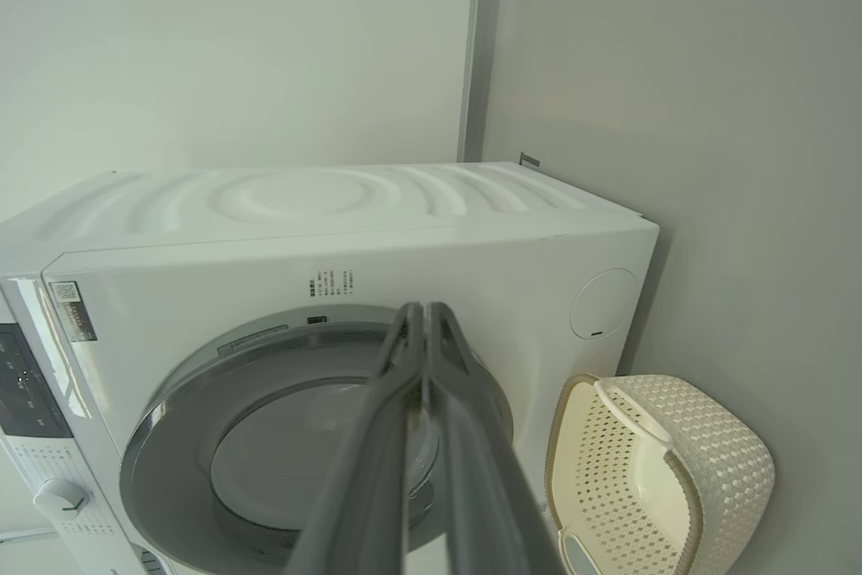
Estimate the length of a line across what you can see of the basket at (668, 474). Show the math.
Real size ≈ 26.7 cm
Opposite edges: (546, 474), (773, 474)
Size in pixels = 773 - 546 = 227 px
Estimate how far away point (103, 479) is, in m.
0.463
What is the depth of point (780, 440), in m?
0.374
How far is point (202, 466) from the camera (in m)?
0.456
